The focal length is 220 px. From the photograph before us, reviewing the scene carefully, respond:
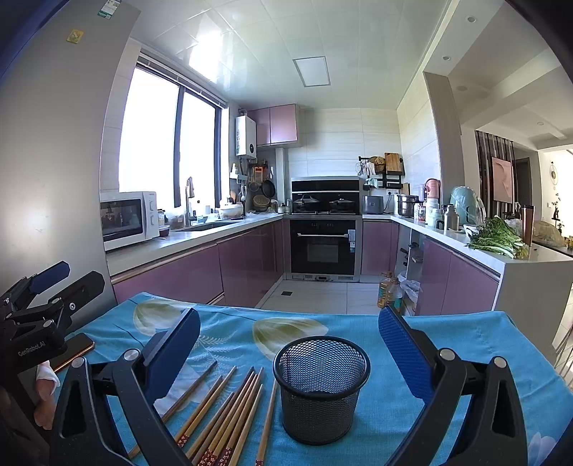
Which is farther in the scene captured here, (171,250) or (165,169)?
(165,169)

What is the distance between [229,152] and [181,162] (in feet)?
2.363

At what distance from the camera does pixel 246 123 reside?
7.788 ft

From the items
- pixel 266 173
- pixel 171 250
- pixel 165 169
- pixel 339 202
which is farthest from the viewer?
pixel 266 173

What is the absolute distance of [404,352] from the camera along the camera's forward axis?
7.6 centimetres

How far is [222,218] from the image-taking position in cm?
215.2

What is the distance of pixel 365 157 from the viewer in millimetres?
2613

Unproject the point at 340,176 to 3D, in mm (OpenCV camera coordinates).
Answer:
(672, -916, 2669)

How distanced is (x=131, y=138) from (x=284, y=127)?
6.317ft

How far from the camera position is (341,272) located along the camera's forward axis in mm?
2477

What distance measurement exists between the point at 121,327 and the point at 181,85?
209.6 centimetres

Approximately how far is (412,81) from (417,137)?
0.646 meters

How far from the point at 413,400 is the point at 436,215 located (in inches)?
55.15

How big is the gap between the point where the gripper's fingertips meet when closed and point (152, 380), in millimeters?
89

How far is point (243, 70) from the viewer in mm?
1557

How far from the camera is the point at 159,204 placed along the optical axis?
1.545 m

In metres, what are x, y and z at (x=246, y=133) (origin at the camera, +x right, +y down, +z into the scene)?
(-0.509, -1.396, 2.387)

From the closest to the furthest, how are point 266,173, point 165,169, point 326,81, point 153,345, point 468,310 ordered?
point 153,345, point 468,310, point 165,169, point 326,81, point 266,173

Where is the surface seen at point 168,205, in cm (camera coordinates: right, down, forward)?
(-102.1, -36.2, 165.9)

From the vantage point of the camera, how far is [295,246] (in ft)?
8.364

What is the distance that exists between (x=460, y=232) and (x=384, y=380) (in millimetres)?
1119

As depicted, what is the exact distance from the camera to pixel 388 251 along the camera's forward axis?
2.288 meters

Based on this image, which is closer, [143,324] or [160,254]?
[143,324]

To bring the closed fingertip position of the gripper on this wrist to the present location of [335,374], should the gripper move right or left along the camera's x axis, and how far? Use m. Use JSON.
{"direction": "right", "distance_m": 0.051}

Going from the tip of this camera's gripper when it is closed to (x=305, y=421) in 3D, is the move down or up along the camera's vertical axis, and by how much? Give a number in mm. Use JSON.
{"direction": "down", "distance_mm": 122}

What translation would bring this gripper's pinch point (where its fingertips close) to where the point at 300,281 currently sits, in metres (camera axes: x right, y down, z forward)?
(0.139, 0.358, 2.444)

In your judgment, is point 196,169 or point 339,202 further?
point 339,202
